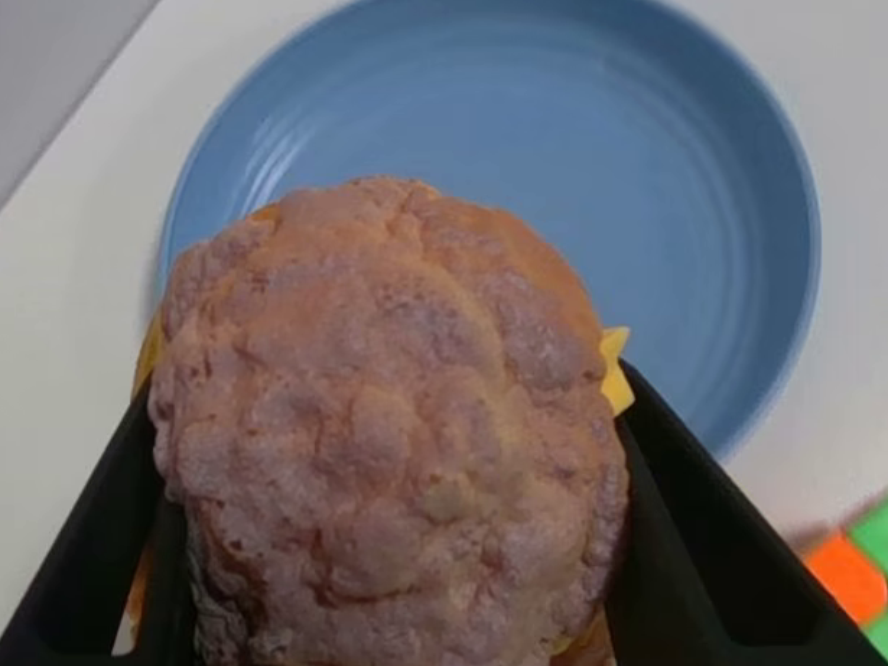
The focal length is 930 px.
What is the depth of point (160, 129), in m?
0.36
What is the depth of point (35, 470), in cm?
33.1
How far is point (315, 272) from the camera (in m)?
0.10
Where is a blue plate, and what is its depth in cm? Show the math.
Location: (517, 84)
Opposite edges: (238, 86), (818, 266)
Apparent size = √((818 - 238)² + (266 - 86)²) = 607 px
Real size ≈ 19.4 cm
Distance = focal length × real size / apparent size = 930 × 19.4 / 607 = 29.7 cm
